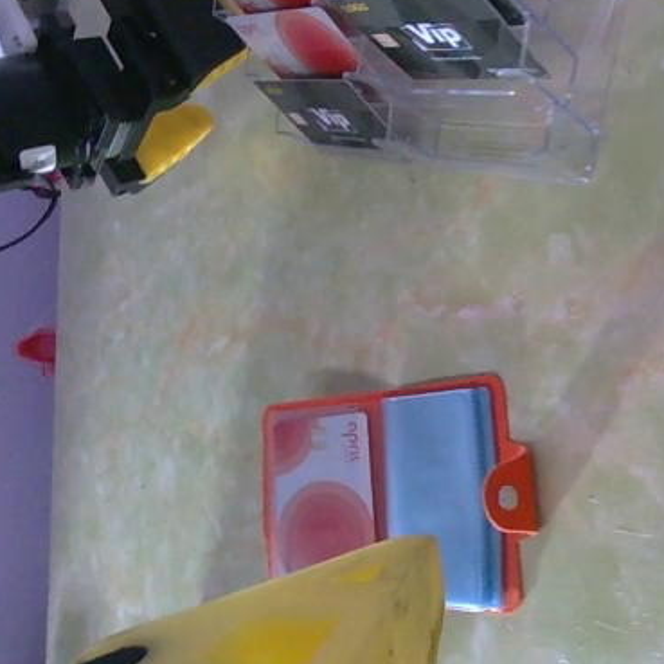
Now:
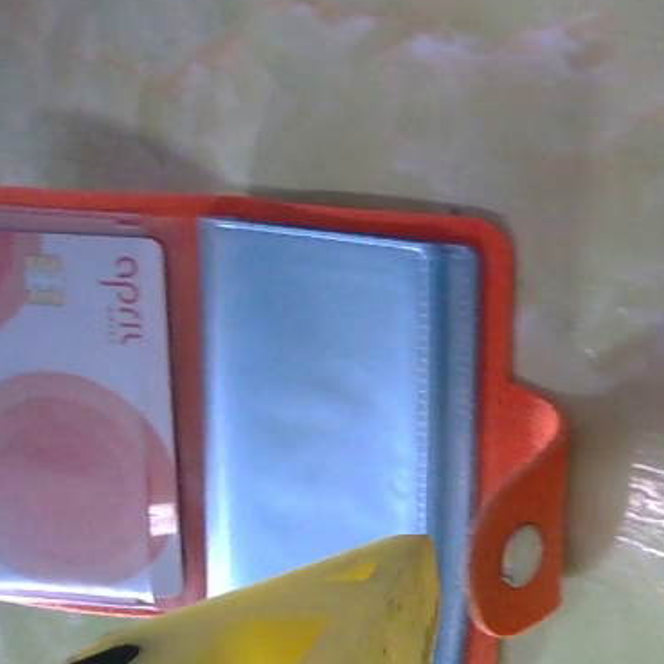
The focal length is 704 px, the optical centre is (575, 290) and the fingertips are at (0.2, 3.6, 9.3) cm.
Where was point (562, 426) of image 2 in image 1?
[526, 451]
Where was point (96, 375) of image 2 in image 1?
[339, 479]
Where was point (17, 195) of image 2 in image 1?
[307, 402]
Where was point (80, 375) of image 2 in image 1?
[332, 480]
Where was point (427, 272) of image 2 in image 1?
[470, 400]
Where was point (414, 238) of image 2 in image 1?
[464, 387]
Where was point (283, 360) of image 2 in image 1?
[418, 453]
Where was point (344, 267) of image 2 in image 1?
[438, 405]
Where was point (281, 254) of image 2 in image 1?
[414, 406]
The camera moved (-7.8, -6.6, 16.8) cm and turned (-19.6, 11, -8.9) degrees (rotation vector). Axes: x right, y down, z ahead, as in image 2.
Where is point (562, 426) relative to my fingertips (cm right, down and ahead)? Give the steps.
Match in image 1: (526, 451)
Lens distortion: small
Without the rotation = (526, 451) rotated by (19.6, -11, 8.9) degrees = (382, 188)
Disparity in y = 188 - 426 = -238 px
Pixels from centre = 188 - 290 = -102 px
Depth = (focal length · move down - pixels from centre · move ahead) / disparity = (704 · (-6.6) - (-102) · 16.8) / (-238) = (-4646.4 - (-1713.6)) / (-238) = -2932.8 / (-238) = 12.3 cm
Right of the camera = (x - centre x) · depth / focal length = (562 - 575) · 12.3 / 704 = -0.2 cm
Down from the camera = (y - centre y) · depth / focal length = (426 - 290) · 12.3 / 704 = 2.4 cm
Offset = (right, down, depth) - fingertips = (-0.2, 2.4, 12.3) - (0.2, 3.6, 9.3) = (-0.4, -1.2, 3.0) cm
Between the fingers? no
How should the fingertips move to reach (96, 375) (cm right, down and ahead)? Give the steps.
Match in image 1: (339, 479)
Lens distortion: small
Without the rotation = (339, 479) rotated by (19.6, -11, 8.9) degrees = (174, 187)
Disparity in y = 187 - 375 = -188 px
Pixels from centre = 187 - 290 = -103 px
Depth = (focal length · move down - pixels from centre · move ahead) / disparity = (704 · (-6.6) - (-103) · 16.8) / (-188) = (-4646.4 - (-1730.4)) / (-188) = -2916 / (-188) = 15.5 cm
Right of the camera ≈ -10.7 cm
Down from the camera ≈ 1.9 cm
Offset = (right, down, depth) - fingertips = (-10.7, 1.9, 15.5) - (0.2, 3.6, 9.3) = (-10.9, -1.7, 6.2) cm
Between the fingers? no
